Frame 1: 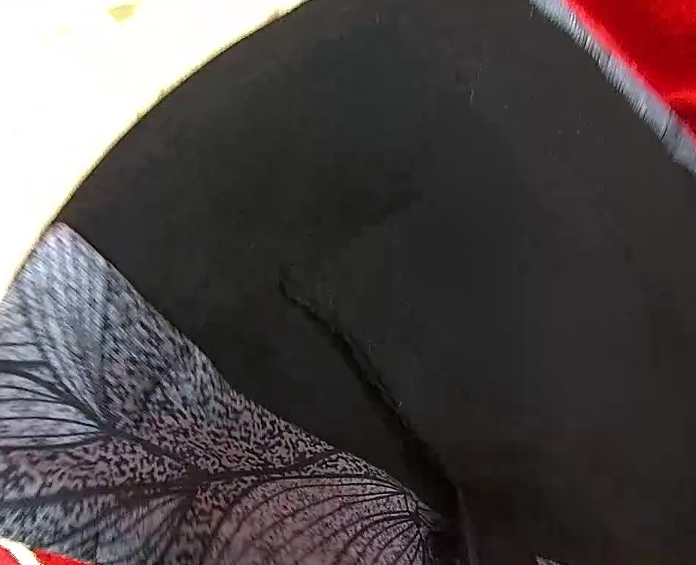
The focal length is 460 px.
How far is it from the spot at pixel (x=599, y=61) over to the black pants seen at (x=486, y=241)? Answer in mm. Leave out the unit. 190
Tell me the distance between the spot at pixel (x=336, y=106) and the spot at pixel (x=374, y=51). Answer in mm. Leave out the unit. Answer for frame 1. 41
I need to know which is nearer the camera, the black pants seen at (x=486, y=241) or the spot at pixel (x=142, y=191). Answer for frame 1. spot at pixel (x=142, y=191)
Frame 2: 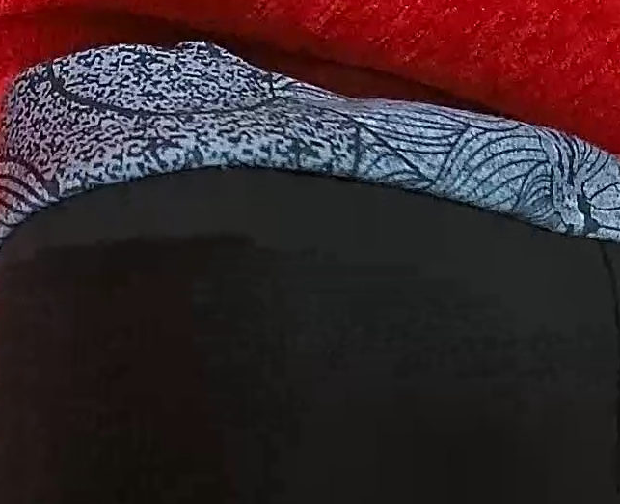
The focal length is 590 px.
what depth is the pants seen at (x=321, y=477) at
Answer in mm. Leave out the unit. 112
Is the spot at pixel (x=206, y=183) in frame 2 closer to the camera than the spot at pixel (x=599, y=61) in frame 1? yes
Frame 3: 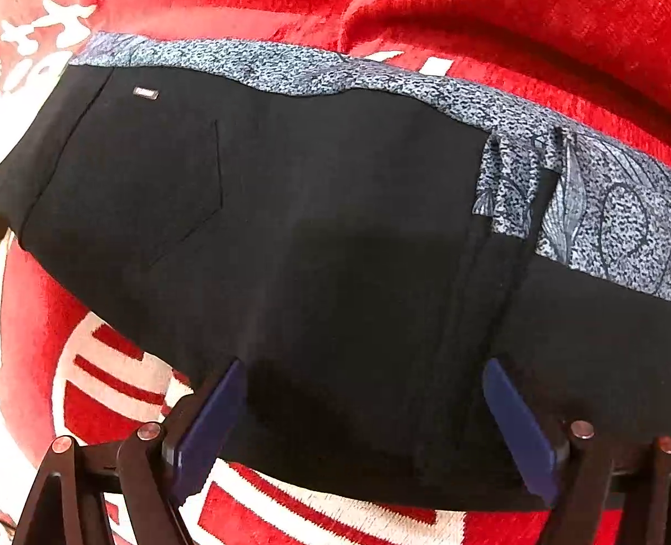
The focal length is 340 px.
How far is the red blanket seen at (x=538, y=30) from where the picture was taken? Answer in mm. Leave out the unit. 126
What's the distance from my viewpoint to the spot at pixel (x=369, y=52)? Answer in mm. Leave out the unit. 199
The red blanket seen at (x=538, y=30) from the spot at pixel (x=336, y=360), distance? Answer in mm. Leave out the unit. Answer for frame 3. 199
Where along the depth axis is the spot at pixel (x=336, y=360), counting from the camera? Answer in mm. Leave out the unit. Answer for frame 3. 129
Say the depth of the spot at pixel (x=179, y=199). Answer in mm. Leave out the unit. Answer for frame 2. 115
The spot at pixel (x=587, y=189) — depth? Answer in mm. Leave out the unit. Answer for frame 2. 185
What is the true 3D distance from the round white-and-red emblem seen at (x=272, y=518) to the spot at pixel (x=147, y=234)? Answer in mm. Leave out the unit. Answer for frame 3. 166
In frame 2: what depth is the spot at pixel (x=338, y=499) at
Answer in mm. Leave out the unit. 112
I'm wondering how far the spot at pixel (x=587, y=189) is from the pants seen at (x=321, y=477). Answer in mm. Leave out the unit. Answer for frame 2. 136
